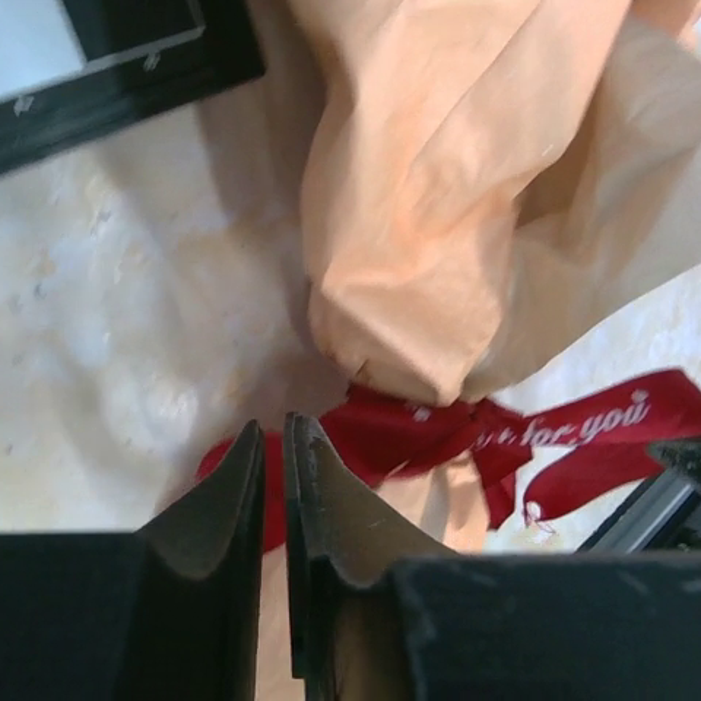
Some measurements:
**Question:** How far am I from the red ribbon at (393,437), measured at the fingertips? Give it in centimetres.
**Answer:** 5.1

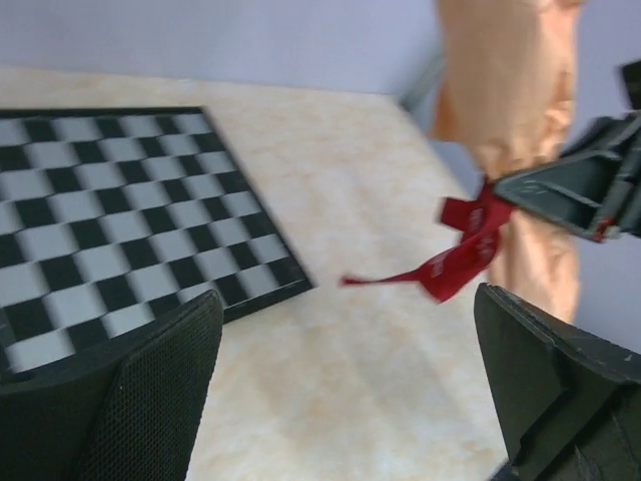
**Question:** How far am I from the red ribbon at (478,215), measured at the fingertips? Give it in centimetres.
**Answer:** 21.9

